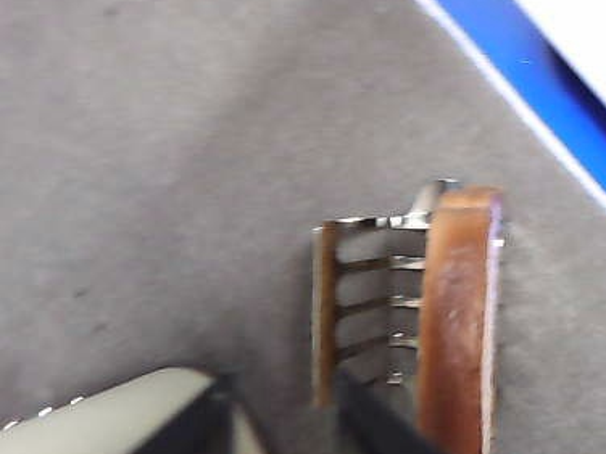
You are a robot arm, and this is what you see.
<question>Tell me the depth offset from the bread seen at [461, 327] to point [15, 374]. Measure in centimetres.</question>
<answer>26.4 centimetres</answer>
<question>Depth reading at point [311, 61]? Measure in centimetres.</question>
<answer>36.5 centimetres</answer>
<question>please estimate depth for point [595, 33]
Measure in centimetres.</question>
<answer>31.3 centimetres</answer>
